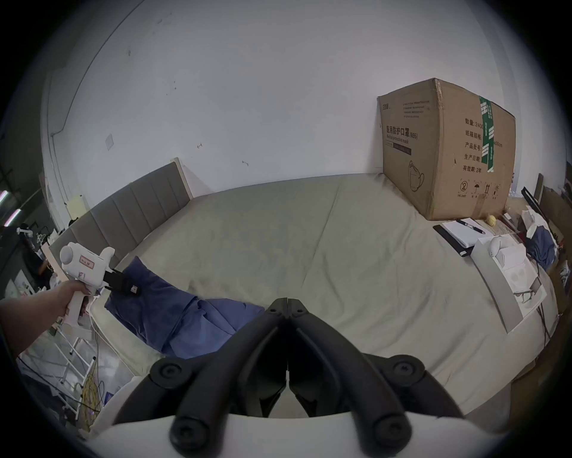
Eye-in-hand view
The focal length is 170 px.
Q: Quick sanity check: the spot at pixel (x=396, y=340) more than 0.1 m out from the camera? True or false?
A: true
Q: Who's closer to the camera, the spot at pixel (x=303, y=181) or the spot at pixel (x=211, y=185)?
A: the spot at pixel (x=303, y=181)
Q: Of the spot at pixel (x=193, y=276) and the spot at pixel (x=276, y=128), which lies nearer to the camera?
A: the spot at pixel (x=193, y=276)
Q: What's the camera's distance to the spot at pixel (x=346, y=285)? [metres]
A: approximately 0.355 m
Q: Say the depth of the spot at pixel (x=415, y=259). [metres]
A: approximately 0.359 m
